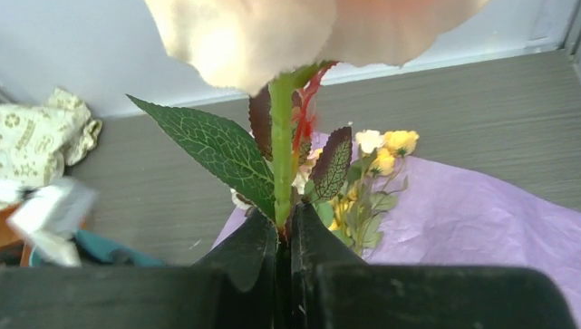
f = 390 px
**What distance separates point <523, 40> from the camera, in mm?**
716 mm

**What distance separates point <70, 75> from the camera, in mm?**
847 mm

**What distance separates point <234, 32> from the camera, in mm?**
61 mm

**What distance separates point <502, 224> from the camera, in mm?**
550 mm

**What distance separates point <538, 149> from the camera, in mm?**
611 mm

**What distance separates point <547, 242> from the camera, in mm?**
529 mm

